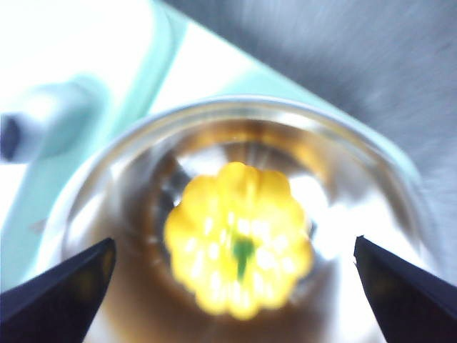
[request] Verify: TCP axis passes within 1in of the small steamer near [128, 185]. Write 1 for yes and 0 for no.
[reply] 0
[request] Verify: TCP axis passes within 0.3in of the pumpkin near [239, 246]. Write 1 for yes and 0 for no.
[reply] 0
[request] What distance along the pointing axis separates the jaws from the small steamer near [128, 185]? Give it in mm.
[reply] roughly 58mm
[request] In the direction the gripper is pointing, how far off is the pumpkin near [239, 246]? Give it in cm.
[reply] roughly 2.7cm
